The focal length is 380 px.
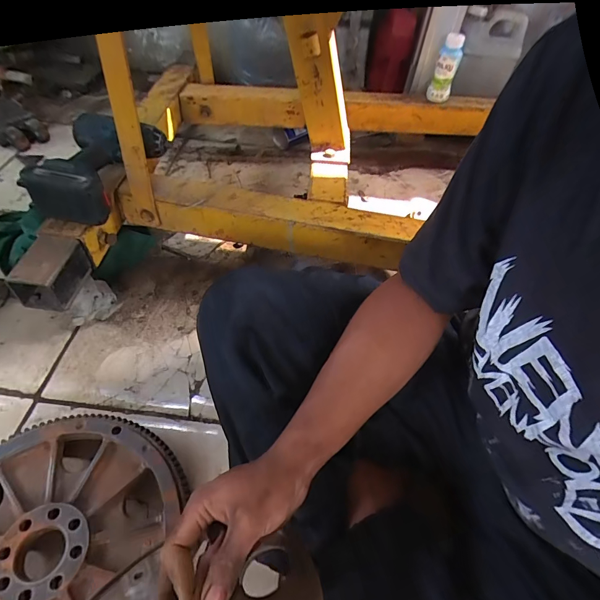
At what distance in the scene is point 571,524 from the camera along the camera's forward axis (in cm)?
27.3

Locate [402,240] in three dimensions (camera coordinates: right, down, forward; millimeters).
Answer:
(169, -97, 620)

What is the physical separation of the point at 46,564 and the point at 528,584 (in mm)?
515

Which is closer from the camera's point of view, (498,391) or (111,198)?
(498,391)

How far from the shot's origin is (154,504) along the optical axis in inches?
19.63

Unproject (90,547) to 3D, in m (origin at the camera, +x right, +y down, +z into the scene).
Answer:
(-0.238, 0.281, 0.429)

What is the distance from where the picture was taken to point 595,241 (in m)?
0.225

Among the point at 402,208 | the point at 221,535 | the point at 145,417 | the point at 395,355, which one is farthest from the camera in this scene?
the point at 402,208

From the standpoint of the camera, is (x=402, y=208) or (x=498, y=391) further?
(x=402, y=208)

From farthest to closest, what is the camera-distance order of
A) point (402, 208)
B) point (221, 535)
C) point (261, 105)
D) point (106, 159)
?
point (402, 208), point (261, 105), point (106, 159), point (221, 535)

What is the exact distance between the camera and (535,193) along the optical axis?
0.830ft

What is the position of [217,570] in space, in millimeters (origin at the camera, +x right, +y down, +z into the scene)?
(-61, 200, 279)

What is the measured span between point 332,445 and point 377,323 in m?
0.136

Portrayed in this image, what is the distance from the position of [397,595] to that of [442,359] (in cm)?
24.3

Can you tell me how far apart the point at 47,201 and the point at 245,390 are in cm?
41.0

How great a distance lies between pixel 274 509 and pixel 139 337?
0.454 metres

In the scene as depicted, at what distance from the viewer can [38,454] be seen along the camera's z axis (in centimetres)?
48.7

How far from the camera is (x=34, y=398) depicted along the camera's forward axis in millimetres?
576

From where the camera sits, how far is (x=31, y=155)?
3.016ft

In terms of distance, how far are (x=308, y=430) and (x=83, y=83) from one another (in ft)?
3.691

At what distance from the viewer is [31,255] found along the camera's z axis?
535 millimetres

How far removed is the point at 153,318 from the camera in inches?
26.99

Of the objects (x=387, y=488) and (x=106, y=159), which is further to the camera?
(x=106, y=159)
